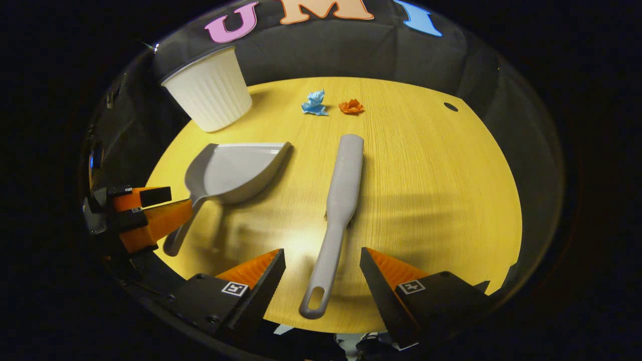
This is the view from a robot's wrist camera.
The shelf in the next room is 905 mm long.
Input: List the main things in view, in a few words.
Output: Dustpan, brush, bin, two crumpled scraps, table, letters, grippers
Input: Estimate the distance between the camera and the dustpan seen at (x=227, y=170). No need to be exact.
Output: 0.28 meters.
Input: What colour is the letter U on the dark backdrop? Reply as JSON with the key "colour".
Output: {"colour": "pink"}
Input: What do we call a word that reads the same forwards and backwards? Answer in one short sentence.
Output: It is called a palindrome.
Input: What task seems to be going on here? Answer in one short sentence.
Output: The robot seems to be getting ready to sweep up crumpled scraps and throw them away.
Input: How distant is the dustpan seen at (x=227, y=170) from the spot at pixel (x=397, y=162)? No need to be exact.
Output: 0.30 meters.
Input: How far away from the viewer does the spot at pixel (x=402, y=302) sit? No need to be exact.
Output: 0.06 meters.
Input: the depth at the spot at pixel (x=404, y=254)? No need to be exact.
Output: 0.18 meters.
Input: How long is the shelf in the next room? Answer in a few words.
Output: 905 mm long
